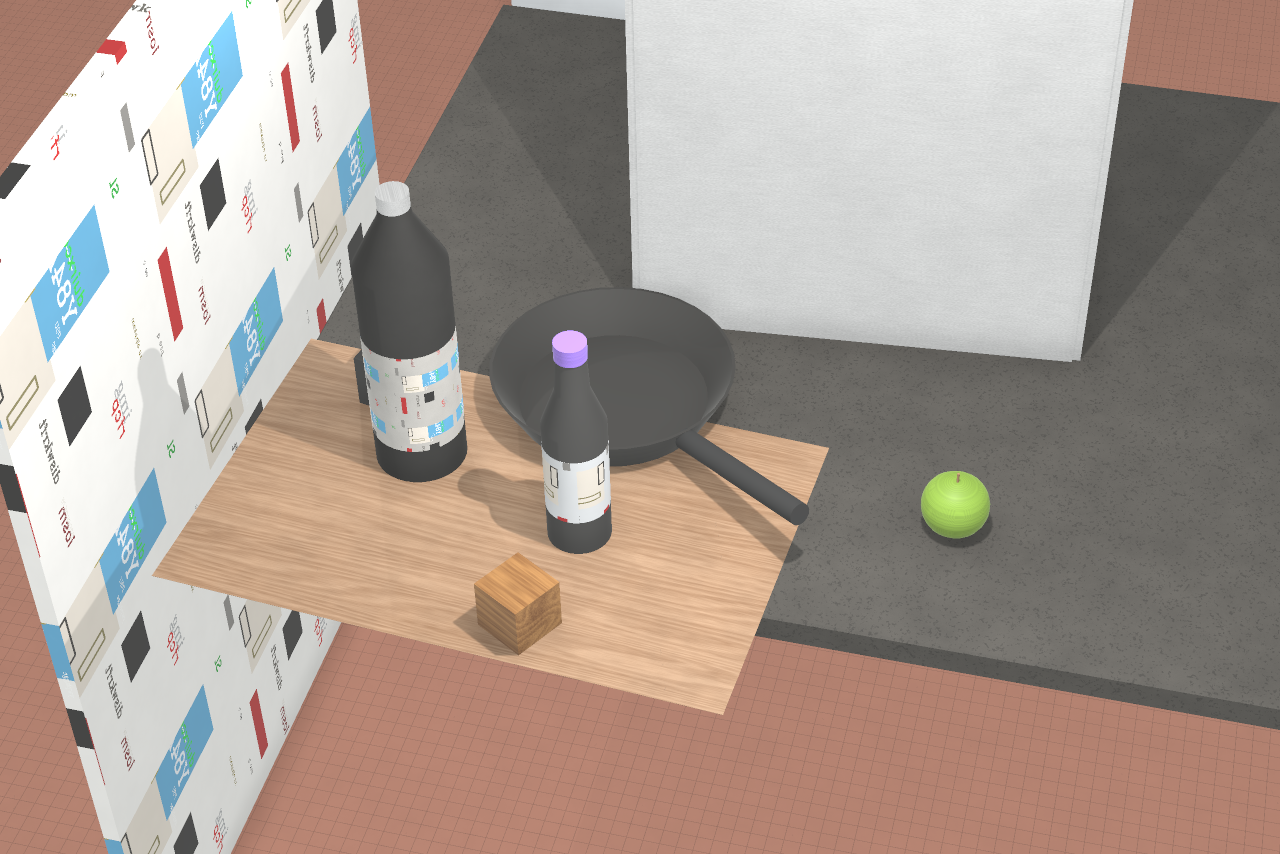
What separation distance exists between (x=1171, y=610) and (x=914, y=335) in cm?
41.4

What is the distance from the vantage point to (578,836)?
2.90 m

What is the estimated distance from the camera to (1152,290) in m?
2.36

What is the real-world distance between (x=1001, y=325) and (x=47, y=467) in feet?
3.10

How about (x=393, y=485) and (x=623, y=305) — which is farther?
(x=623, y=305)

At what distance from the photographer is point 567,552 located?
209.7 cm

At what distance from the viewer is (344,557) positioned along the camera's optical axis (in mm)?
2098

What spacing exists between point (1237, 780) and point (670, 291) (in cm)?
114.7

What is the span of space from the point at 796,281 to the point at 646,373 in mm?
175

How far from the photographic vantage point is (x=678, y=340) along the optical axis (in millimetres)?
2294

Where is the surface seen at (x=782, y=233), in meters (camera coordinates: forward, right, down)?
(2.230, 0.139, -0.189)

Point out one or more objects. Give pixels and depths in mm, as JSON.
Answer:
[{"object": "block", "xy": [518, 603], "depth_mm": 1979}]

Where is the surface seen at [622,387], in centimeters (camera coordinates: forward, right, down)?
(225.7, -1.7, -3.9)

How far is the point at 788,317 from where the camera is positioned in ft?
7.55

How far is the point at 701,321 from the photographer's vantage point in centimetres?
227.5

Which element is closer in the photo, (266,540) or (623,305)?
(266,540)

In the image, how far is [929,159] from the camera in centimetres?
214.2

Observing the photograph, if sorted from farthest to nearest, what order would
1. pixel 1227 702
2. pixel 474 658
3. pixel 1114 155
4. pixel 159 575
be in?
pixel 474 658
pixel 1114 155
pixel 159 575
pixel 1227 702
